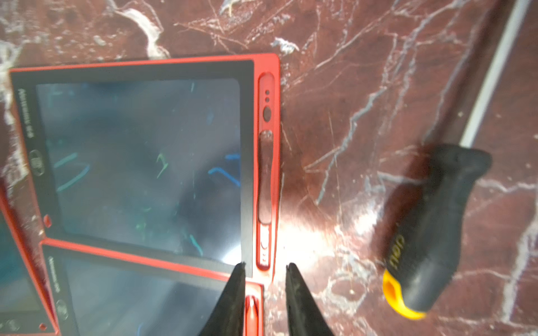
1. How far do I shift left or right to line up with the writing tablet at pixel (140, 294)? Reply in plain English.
About 11.2 cm left, I think.
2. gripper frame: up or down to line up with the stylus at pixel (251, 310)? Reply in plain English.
Move down.
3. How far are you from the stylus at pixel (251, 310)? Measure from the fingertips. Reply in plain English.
7.4 cm away.
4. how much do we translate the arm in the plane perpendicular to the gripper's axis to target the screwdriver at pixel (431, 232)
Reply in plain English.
It needs 8.1 cm right and 1.9 cm up.
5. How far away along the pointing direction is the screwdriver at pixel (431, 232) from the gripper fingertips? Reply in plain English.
I'd say 0.7 cm.
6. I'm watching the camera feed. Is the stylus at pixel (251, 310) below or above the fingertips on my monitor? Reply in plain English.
The stylus at pixel (251, 310) appears below the fingertips in the 2D image.
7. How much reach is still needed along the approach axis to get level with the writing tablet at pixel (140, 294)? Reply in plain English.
Roughly 3.9 cm ahead of the tips.
